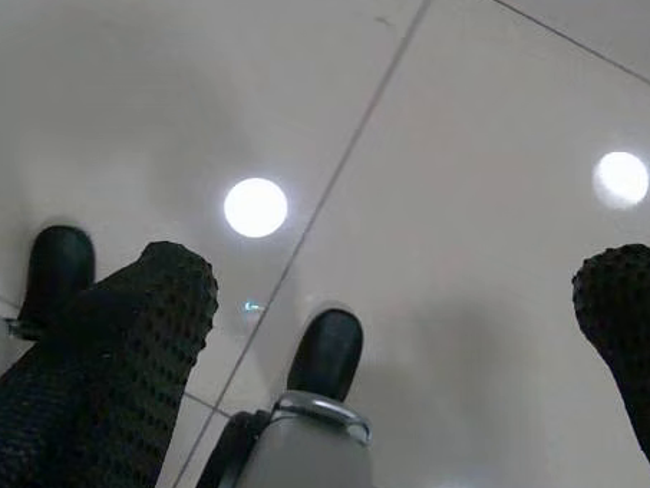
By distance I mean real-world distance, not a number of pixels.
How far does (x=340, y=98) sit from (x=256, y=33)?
0.111 metres

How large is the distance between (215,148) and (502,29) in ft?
1.083

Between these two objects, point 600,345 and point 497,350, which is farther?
point 497,350

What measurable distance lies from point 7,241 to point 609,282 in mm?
631

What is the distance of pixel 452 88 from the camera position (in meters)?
0.595

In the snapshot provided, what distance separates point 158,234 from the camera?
60.3cm

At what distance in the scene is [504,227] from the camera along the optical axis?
0.594 m

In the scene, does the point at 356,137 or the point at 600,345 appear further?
the point at 356,137

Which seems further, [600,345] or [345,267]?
[345,267]

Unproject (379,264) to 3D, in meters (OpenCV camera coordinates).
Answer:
(0.057, 0.022, 0.601)

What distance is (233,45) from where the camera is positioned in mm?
597

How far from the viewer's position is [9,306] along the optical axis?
61.2 centimetres

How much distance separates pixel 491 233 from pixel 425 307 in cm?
10.5

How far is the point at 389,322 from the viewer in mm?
603

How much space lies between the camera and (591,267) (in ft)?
0.320

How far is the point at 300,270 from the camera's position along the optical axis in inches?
23.71

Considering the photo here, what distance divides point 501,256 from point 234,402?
31.6 cm

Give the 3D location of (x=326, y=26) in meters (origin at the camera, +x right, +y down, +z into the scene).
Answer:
(0.002, -0.229, 0.595)

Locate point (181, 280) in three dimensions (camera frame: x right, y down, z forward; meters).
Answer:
(-0.022, 0.006, 0.091)

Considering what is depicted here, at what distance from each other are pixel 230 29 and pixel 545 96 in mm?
342

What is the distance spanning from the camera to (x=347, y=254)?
1.971 feet
